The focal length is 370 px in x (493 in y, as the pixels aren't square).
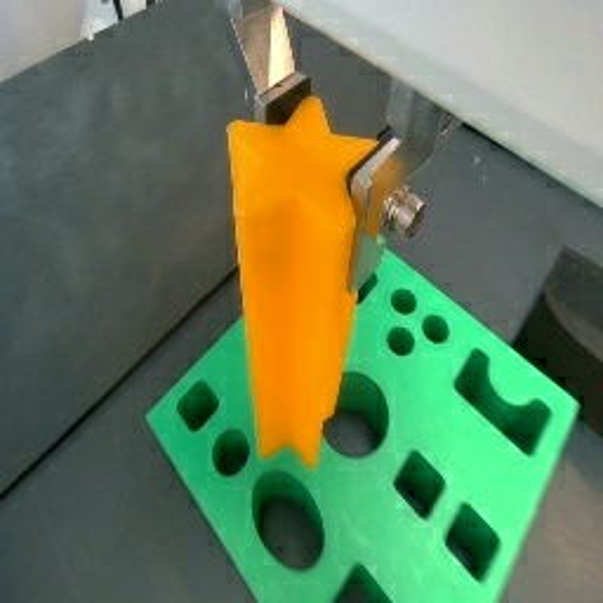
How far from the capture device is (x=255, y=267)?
0.123 meters

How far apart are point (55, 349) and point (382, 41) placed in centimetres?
32.9

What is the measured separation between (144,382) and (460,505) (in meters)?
0.273

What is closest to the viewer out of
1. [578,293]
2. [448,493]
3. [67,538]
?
[448,493]

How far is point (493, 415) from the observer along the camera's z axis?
0.932ft

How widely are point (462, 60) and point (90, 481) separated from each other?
0.340 meters

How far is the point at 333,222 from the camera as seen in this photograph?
105 mm

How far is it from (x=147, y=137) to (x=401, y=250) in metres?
0.274

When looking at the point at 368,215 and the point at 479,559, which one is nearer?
the point at 368,215

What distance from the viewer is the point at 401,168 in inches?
4.34

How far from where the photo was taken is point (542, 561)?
26.2 centimetres

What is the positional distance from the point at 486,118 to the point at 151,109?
0.346 m

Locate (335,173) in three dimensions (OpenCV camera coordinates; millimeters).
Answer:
(13, -30, 114)

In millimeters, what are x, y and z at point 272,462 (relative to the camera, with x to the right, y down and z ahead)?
(-15, 82, 253)

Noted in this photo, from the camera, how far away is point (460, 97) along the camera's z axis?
0.228 feet

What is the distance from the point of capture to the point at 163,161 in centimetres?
35.3

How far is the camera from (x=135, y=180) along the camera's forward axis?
13.39 inches

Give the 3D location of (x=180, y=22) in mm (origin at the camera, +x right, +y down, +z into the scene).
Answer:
(-112, -208, 360)

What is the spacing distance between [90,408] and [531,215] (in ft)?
1.612

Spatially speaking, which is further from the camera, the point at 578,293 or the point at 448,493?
the point at 578,293

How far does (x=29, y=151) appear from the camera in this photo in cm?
29.9

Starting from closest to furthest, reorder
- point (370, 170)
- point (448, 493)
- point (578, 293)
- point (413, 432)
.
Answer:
point (370, 170) → point (448, 493) → point (413, 432) → point (578, 293)

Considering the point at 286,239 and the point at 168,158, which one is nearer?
the point at 286,239
